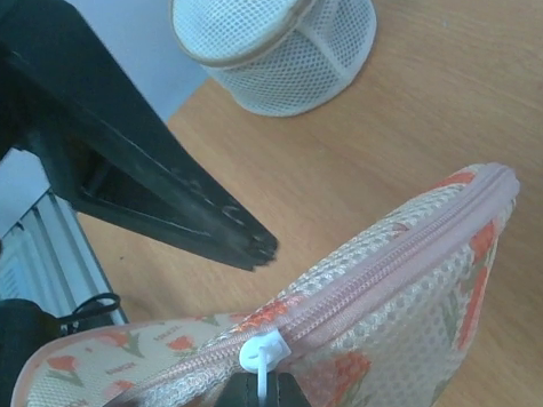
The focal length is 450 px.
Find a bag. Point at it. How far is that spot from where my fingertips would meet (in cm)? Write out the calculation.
Where the fingertips would meet: at (259, 397), depth ~ 9.5 cm
Bag: at (280, 34), depth ~ 35.9 cm
Ahead = object depth - fingertip depth = 35.9 - 9.5 = 26.4 cm
Right of the fingertips ~ 1.9 cm
Down from the fingertips ~ -19.7 cm
Distance = sqrt(ahead**2 + right**2 + down**2) = sqrt(26.4**2 + 1.9**2 + (-19.7)**2) = 33.0 cm
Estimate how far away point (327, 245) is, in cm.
35.4
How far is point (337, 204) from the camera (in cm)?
36.5
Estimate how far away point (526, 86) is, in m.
0.32
